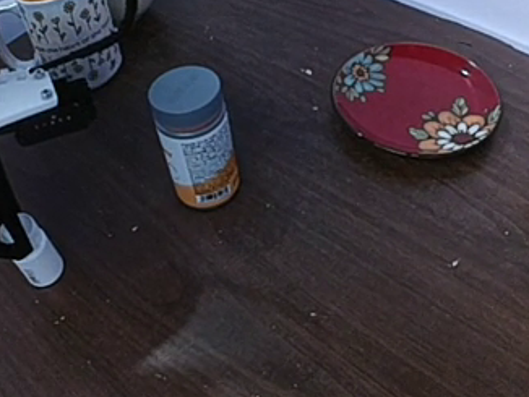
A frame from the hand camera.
If something is placed just right of the mug at <57, 2> in the picture, is it on the side of the mug at <57, 2> that faces the pill bottle at <190, 117>? yes
Sweeping your eyes left to right across the picture, which one do you see second, the mug at <57, 2> or the pill bottle at <190, 117>? the pill bottle
